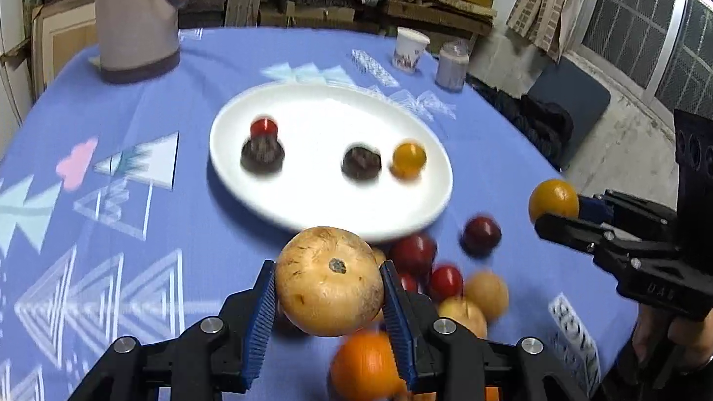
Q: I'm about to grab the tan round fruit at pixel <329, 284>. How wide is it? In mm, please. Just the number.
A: 38
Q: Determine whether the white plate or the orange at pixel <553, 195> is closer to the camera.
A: orange
